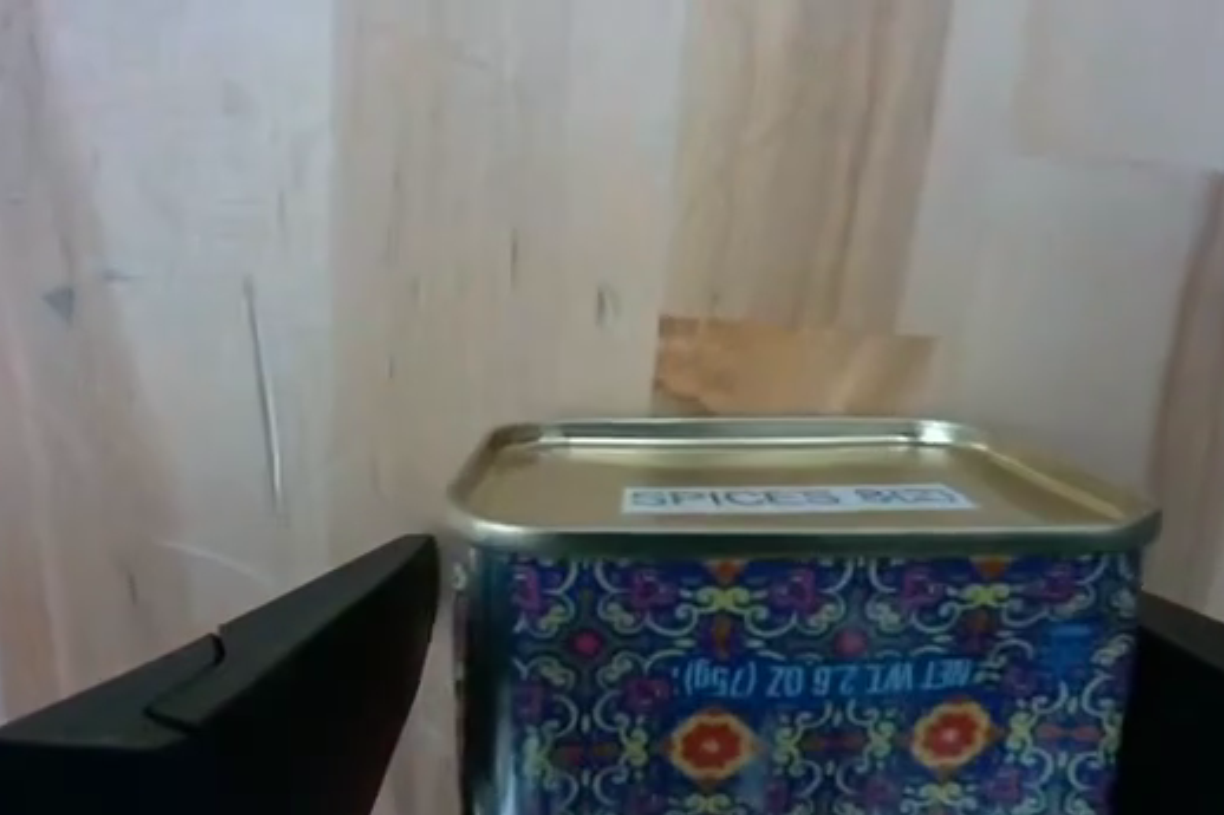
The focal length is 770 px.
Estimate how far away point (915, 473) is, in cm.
9.4
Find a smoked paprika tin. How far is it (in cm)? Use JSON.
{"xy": [797, 610], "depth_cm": 6.8}
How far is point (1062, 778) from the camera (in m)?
0.074
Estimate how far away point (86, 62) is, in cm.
9.2
